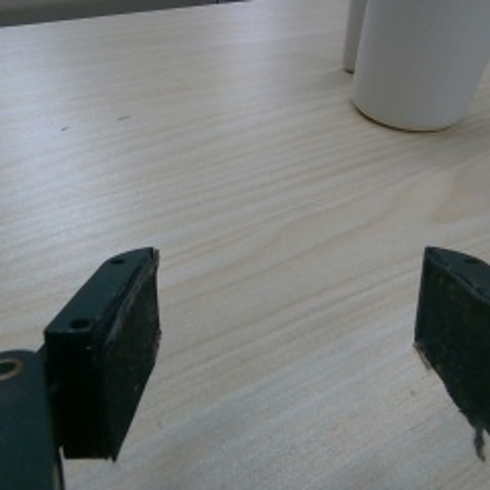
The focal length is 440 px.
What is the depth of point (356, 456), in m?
0.119
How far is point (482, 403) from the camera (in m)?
0.076
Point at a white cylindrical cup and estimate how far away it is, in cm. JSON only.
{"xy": [429, 37], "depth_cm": 21.6}
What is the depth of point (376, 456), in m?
0.120
